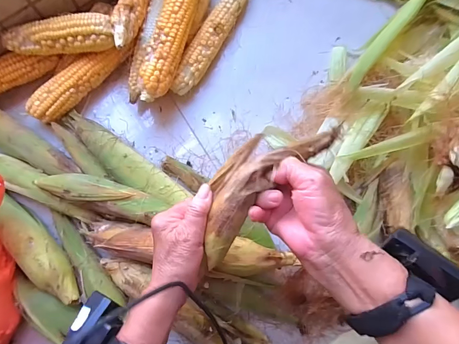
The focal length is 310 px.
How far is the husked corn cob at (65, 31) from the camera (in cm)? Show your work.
Opposite edges: (1, 41), (113, 31)
True size ≈ 15.5 cm
Apparent size = √((113 − 1)² + (41 − 31)²) = 112 px
Depth = focal length × true size / apparent size = 310 × 15.5 / 112 = 42.9 cm
